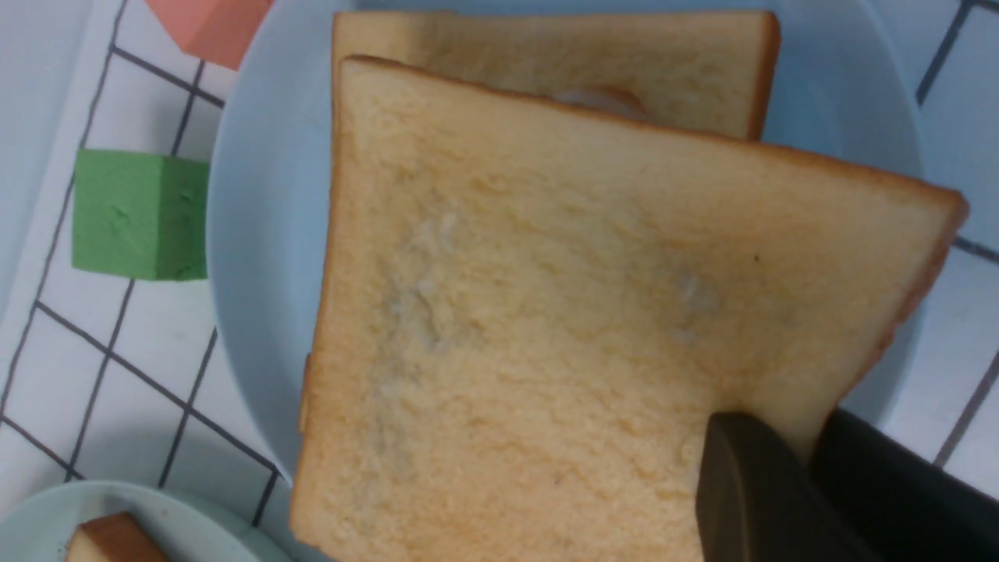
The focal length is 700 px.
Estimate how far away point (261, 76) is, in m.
0.21
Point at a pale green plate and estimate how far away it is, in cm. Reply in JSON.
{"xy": [218, 531], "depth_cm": 23.0}
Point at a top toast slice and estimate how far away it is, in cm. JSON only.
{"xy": [546, 311], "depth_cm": 11.6}
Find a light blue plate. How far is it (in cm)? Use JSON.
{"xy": [257, 234], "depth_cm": 22.1}
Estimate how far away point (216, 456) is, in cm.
24.3
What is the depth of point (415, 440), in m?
0.13
